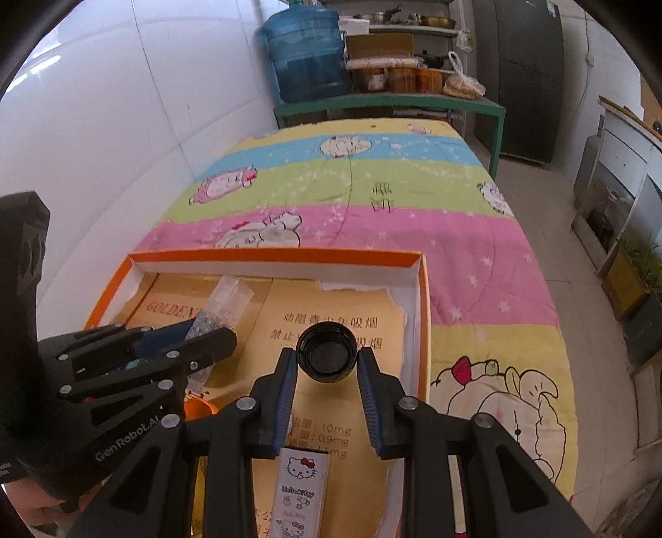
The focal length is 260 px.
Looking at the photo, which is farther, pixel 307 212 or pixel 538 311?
pixel 307 212

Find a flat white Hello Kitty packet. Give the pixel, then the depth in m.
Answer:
(301,492), 0.095 m

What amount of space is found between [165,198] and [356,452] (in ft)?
1.53

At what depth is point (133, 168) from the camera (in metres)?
0.28

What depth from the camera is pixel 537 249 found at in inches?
32.50

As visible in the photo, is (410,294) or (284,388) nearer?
(284,388)

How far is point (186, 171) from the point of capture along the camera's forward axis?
0.40 m

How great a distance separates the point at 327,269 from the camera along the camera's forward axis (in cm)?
18.1

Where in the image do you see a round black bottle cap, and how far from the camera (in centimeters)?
[327, 352], 12.7 centimeters

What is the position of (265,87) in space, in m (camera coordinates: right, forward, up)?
(-0.216, 0.644, 0.691)

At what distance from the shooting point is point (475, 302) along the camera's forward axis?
16.3cm

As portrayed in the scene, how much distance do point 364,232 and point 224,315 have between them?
14.0 centimetres

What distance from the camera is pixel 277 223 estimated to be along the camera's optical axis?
9.97 inches

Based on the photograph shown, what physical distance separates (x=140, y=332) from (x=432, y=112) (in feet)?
5.68

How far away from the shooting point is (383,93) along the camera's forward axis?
26.35 inches

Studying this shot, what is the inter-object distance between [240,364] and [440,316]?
0.456 ft

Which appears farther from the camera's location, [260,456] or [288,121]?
[288,121]

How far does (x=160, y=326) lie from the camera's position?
190mm

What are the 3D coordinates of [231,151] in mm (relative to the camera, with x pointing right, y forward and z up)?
(-220, 485, 314)
